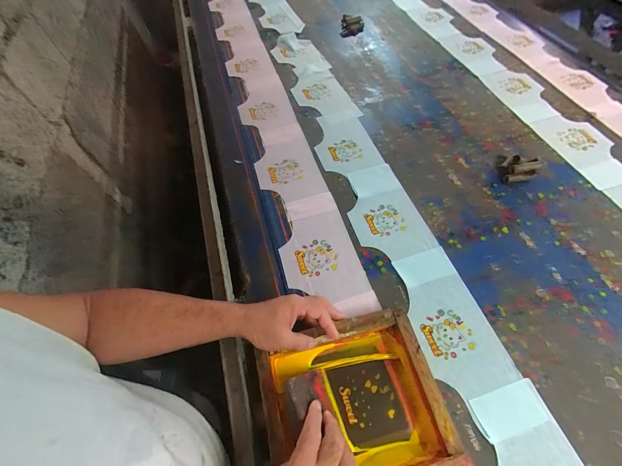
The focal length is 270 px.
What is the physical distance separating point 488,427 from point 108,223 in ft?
4.012

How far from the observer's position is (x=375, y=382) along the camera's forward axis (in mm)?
441

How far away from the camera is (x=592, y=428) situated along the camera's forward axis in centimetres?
40.7

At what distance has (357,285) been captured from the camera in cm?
52.2

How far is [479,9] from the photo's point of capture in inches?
45.81

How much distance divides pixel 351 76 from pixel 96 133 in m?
1.114

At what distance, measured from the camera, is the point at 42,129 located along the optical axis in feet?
2.994

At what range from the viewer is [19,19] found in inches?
41.35

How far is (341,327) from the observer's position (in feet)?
1.449

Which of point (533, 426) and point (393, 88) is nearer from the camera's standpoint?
point (533, 426)

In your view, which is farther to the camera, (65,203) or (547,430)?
(65,203)

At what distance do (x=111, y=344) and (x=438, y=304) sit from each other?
52.9 centimetres

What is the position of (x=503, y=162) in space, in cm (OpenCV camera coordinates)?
(48.3, -17.6, 67.9)

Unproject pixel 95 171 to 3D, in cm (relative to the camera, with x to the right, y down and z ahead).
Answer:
(-92.3, -26.2, 115.8)

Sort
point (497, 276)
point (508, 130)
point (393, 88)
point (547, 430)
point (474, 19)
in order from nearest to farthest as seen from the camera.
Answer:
point (547, 430), point (497, 276), point (508, 130), point (393, 88), point (474, 19)

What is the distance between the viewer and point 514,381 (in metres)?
0.437

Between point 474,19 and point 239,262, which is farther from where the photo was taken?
point 474,19

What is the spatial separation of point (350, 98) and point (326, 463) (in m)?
0.862

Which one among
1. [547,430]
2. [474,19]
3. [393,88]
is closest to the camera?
[547,430]

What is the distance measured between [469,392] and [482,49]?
111.5 centimetres

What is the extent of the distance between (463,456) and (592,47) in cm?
253.9

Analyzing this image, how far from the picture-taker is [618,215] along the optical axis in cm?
59.6

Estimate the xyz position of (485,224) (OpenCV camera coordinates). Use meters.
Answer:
(0.381, -0.019, 0.590)
